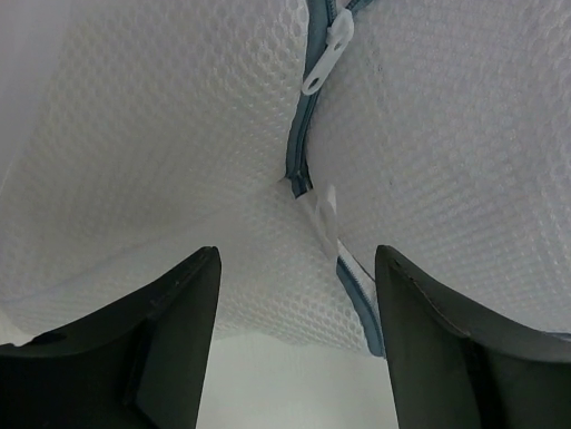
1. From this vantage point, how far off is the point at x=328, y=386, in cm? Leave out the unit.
34.6
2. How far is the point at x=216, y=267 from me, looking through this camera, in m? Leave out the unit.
0.146
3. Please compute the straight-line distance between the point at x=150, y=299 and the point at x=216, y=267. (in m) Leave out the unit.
0.049
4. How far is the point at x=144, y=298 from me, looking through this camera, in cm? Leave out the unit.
9.9
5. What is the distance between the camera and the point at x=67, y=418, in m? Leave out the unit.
0.059
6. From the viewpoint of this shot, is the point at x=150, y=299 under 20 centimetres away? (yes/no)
yes
